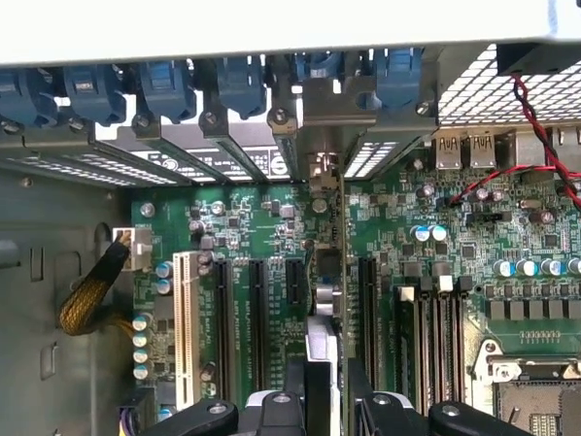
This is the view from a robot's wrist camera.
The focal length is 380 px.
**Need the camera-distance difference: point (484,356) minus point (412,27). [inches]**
~5.6 inches

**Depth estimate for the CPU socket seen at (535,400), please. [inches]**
~8.2 inches

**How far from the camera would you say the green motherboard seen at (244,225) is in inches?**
~8.7 inches

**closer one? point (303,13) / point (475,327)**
point (303,13)

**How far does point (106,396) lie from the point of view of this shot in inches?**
~8.0 inches

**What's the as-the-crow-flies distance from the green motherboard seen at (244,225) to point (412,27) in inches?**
~6.5 inches

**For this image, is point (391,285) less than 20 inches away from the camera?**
yes

